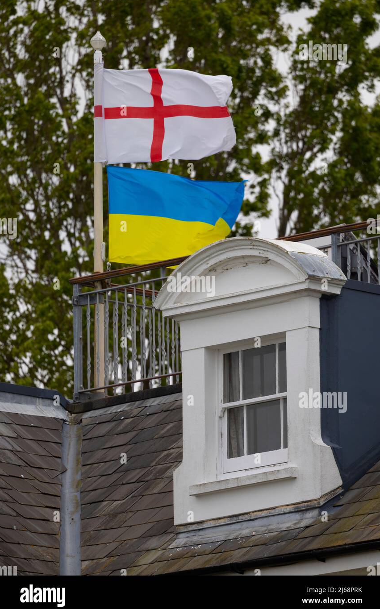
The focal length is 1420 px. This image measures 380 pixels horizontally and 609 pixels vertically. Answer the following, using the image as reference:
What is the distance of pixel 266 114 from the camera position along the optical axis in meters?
32.8

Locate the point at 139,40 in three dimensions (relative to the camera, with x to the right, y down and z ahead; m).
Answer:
(-1.15, -6.00, 32.29)

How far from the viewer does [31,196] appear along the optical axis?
102 ft

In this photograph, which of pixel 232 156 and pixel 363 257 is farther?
pixel 232 156

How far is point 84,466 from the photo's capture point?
12.9m

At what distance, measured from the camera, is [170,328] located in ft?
59.0

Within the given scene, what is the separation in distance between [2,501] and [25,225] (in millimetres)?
19210

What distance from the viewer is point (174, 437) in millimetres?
12476

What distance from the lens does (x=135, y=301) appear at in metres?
13.6

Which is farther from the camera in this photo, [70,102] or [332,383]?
[70,102]

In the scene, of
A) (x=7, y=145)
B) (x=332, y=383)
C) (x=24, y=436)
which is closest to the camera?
(x=332, y=383)

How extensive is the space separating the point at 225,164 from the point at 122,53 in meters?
3.57

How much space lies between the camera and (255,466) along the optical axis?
11.0m

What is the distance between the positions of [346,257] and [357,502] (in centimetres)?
284

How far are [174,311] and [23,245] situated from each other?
63.8 ft

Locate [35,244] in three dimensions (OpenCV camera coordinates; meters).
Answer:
(-3.34, -1.31, 30.83)

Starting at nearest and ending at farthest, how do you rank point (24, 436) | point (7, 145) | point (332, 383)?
1. point (332, 383)
2. point (24, 436)
3. point (7, 145)

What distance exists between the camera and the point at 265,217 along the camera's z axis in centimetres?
3044

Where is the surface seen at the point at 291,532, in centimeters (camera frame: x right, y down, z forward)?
(74, 167, 1035)

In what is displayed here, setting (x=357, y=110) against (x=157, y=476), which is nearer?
(x=157, y=476)

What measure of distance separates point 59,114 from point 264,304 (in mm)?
20470

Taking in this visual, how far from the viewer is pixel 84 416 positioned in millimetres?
13562

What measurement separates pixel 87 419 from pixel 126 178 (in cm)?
359
